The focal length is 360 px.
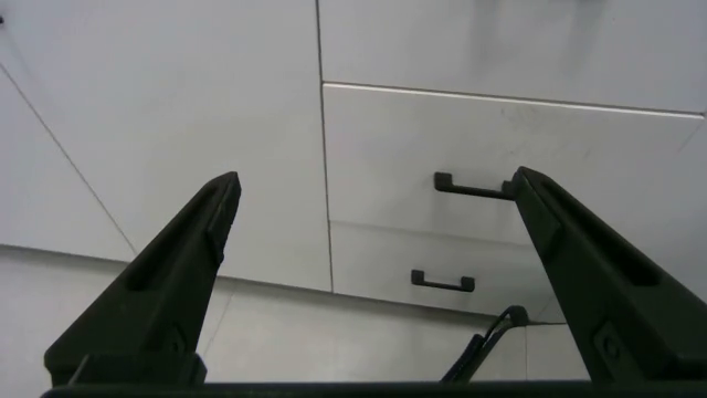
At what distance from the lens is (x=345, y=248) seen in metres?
0.589

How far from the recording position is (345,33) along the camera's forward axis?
0.351 meters

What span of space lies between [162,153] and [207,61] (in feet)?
0.561

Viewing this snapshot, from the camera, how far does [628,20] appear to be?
312mm

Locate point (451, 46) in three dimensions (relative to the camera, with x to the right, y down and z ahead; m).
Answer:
(0.094, -0.148, 0.347)

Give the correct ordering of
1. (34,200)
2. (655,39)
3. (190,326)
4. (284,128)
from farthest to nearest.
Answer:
(34,200), (284,128), (655,39), (190,326)

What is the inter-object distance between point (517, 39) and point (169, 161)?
45.6cm

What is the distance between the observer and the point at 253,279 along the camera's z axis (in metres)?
0.697

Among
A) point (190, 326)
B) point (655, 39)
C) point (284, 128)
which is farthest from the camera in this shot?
point (284, 128)

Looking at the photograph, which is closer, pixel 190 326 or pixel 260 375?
pixel 190 326

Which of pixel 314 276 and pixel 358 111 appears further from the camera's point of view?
pixel 314 276

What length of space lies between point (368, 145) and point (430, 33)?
143 mm

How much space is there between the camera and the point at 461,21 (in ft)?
1.083

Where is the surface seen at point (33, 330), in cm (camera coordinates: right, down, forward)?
(-65.5, 26.3, 74.5)

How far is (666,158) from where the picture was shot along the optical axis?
0.396 meters

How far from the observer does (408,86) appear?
0.381 meters

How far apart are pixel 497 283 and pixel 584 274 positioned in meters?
0.550

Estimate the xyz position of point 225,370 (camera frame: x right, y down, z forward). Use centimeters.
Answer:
(-24.6, 32.8, 70.4)

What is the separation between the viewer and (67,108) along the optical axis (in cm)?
47.5

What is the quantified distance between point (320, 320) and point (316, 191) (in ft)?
1.170

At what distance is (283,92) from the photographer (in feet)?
1.334

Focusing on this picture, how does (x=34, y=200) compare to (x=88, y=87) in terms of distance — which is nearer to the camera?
(x=88, y=87)

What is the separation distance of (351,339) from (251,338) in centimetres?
20.4
